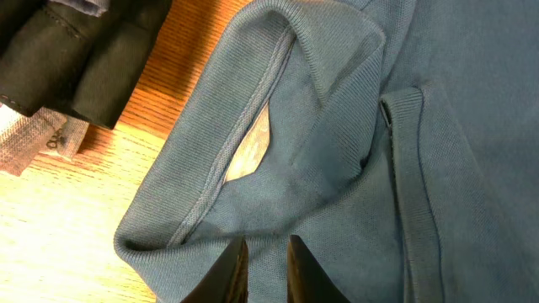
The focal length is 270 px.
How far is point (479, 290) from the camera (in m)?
0.17
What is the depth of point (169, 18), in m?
0.15
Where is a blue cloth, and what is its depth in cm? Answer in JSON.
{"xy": [396, 176], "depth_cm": 15.1}
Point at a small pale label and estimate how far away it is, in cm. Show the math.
Location: (251, 150)
Opposite edges: (242, 140), (264, 151)
Span in the image = sqrt((264 - 242)^2 + (151 - 140)^2) = 25 px
True span ≈ 1.4 cm
Distance = focal length * true span / span in the image = 270 * 1.4 / 25 = 15.1 cm
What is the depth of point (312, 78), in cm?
14.1
